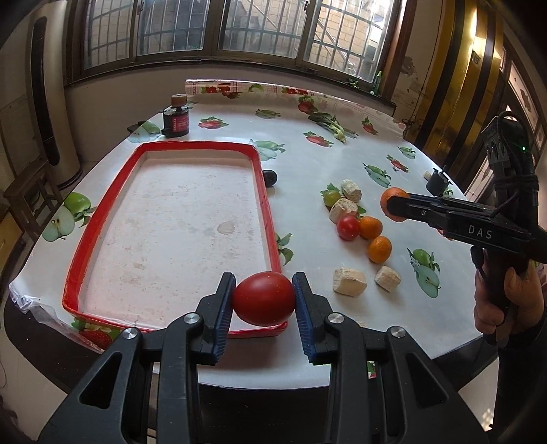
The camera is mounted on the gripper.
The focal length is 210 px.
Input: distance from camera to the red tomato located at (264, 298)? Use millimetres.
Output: Maybe 99 mm.
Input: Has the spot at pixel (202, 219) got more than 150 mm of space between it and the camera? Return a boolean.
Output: True
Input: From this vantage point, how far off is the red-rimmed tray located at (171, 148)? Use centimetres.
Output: That's 32.6 cm.
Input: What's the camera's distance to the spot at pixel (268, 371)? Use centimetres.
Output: Roughly 14.5 cm from the viewpoint.
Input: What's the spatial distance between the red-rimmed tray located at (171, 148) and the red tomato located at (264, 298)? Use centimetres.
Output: It comes to 32.5 cm.
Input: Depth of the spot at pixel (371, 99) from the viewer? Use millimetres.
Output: Close to 1183 mm.
